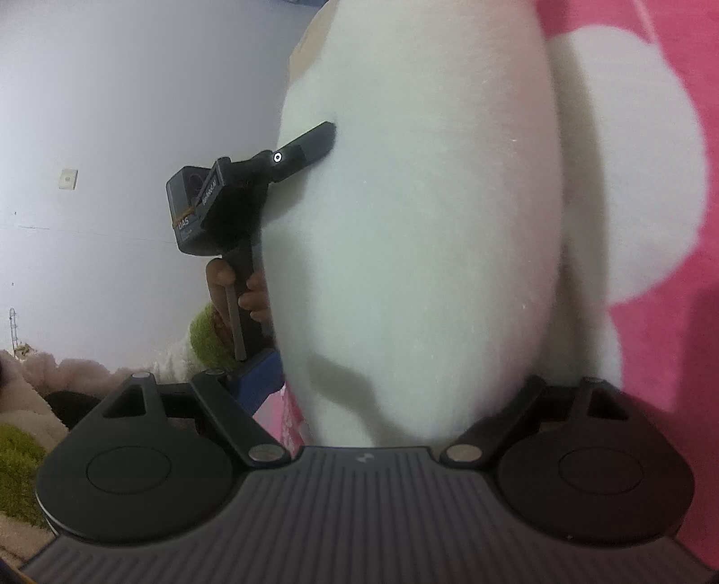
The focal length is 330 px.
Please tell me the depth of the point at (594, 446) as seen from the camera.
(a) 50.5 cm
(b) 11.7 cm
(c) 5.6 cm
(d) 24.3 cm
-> c
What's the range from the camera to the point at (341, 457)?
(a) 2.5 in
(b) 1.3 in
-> a
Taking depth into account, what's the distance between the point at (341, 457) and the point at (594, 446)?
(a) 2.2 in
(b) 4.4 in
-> a
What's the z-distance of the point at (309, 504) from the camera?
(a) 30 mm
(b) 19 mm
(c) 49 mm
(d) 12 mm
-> c
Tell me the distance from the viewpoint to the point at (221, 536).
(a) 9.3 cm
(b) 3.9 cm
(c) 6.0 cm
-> b
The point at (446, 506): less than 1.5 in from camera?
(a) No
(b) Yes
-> a
